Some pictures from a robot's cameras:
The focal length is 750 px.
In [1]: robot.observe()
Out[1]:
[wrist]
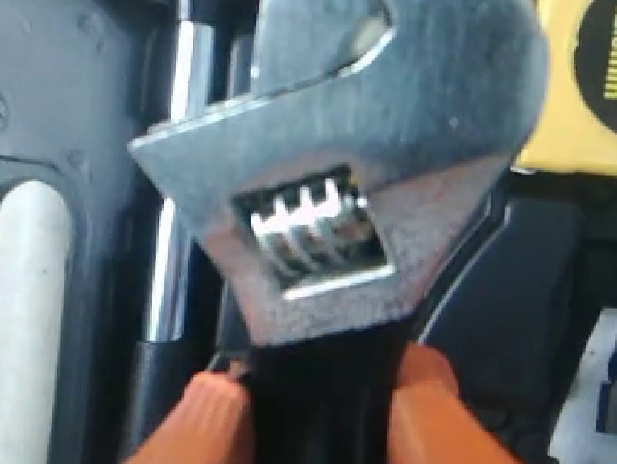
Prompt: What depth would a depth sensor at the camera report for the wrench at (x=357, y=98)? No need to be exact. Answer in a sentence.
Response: The camera is 9 centimetres from the wrench at (x=357, y=98).

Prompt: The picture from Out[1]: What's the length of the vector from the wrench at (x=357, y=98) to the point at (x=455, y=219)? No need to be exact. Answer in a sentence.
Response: That's roughly 2 centimetres.

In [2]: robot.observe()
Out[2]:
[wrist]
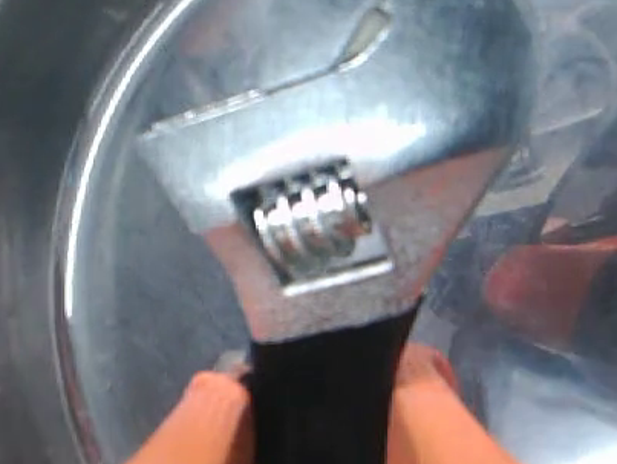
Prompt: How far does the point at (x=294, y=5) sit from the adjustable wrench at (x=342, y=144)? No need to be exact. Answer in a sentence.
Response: I'd say 2 centimetres.

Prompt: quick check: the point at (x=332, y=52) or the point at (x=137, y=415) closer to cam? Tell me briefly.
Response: Closer: the point at (x=332, y=52)

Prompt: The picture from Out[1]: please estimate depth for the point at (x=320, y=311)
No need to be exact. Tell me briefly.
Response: About 11 centimetres.

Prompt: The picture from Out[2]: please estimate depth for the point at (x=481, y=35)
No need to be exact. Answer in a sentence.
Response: It's 9 centimetres away.

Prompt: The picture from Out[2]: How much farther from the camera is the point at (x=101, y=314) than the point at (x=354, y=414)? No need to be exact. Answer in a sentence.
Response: It's 11 centimetres deeper.

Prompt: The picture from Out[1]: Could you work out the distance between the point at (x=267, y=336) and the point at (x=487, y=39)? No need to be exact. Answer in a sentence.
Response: I get 5 centimetres.

